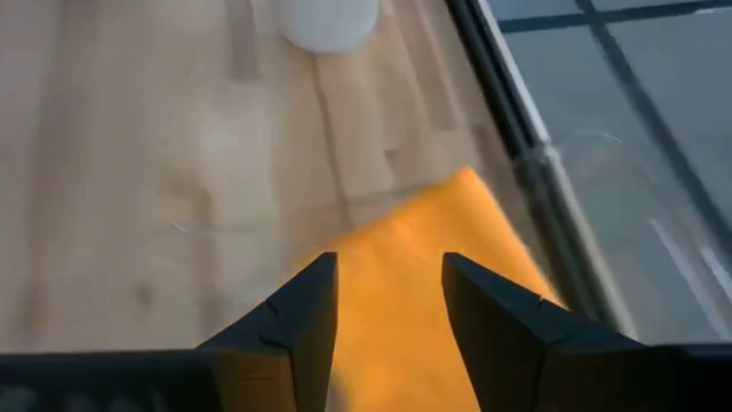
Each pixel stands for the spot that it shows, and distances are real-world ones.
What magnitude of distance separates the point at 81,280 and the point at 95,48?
0.719 ft

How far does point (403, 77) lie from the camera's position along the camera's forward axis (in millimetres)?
338

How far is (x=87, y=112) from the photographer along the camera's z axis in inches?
12.28

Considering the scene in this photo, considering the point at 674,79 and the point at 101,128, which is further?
the point at 674,79

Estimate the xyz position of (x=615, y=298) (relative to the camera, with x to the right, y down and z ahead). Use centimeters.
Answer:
(17.3, 6.3, 25.2)

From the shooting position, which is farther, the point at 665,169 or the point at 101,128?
the point at 665,169

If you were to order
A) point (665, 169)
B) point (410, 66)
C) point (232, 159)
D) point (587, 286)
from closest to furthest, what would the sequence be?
point (587, 286) → point (232, 159) → point (410, 66) → point (665, 169)

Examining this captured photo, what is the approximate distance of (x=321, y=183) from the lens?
29.4 cm

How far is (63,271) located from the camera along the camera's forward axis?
0.856 feet

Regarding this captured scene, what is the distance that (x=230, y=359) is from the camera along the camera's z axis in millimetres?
34

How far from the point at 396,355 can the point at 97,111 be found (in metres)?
0.31

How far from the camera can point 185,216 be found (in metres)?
0.28

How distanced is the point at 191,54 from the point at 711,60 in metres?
2.03

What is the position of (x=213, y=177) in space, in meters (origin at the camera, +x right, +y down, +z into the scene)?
(-0.119, -0.022, 0.294)

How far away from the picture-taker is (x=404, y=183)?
29.5 centimetres

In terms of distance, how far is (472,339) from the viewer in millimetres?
86

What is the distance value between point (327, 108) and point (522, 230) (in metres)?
0.19

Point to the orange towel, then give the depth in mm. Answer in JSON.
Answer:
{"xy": [426, 300], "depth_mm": 245}
